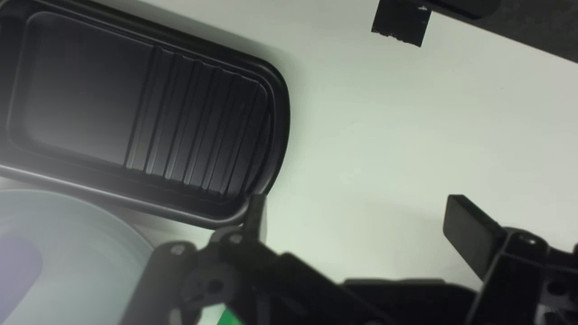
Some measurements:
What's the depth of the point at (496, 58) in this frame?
About 0.315 m
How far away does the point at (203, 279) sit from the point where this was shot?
About 0.111 m
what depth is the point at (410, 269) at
About 0.350 m
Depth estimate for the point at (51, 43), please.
About 0.277 m
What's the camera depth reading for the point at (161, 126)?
About 0.299 m
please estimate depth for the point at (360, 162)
About 0.322 m
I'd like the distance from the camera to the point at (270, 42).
About 0.296 m
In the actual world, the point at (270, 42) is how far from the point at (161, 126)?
About 0.124 m
